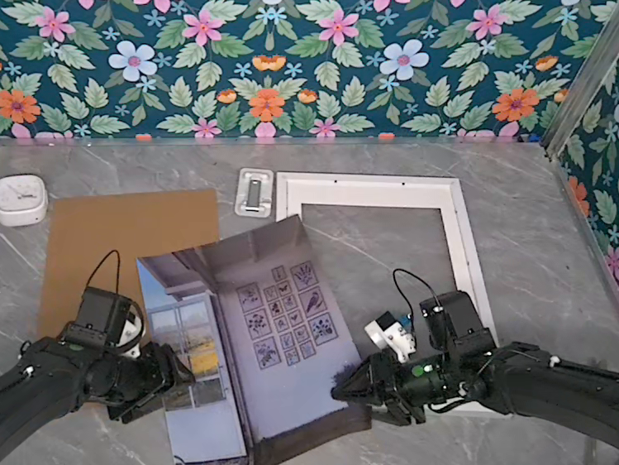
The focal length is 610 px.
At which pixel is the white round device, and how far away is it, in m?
(19, 201), 1.087 m
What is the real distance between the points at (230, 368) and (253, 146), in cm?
47.2
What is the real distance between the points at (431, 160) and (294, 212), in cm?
32.7
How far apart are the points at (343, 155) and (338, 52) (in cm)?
21.1
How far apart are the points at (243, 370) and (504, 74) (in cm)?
73.0
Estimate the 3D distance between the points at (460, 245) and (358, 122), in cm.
32.9
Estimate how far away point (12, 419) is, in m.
0.526
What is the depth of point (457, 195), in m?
1.110
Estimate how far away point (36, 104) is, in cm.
118.9
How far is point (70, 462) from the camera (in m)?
0.847
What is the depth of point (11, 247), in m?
1.065
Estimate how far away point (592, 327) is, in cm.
97.2
